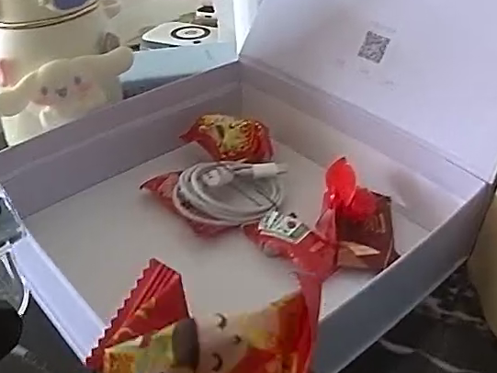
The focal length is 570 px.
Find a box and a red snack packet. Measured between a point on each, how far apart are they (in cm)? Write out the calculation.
Box: pixel (385, 48), depth ≈ 34.1 cm
Red snack packet: pixel (231, 140), depth ≈ 39.2 cm
Gap in the image plane ≈ 11.4 cm
Depth gap = 39.2 - 34.1 = 5.1 cm
Straight-line distance = √(gap in the image plane² + depth gap²) = √(11.4² + 5.1²) = 12.5 cm
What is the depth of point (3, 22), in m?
0.35
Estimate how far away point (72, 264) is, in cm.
34.5
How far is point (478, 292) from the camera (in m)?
0.30
